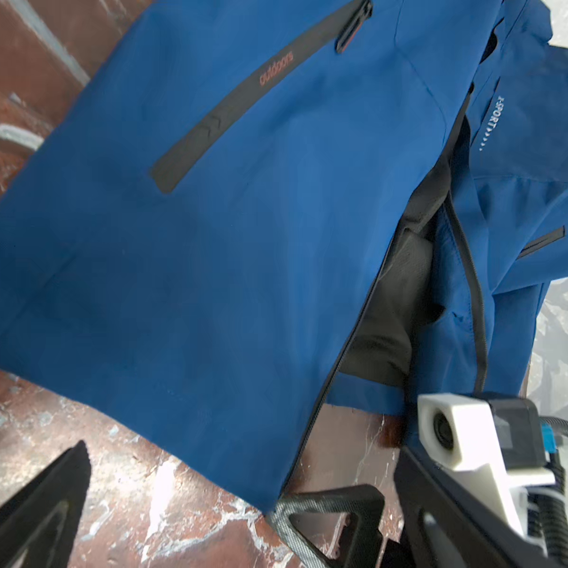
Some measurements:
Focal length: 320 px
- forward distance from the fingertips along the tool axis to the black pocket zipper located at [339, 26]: 0.185m
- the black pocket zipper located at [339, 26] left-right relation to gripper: right
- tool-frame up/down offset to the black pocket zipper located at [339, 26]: up by 0.133m
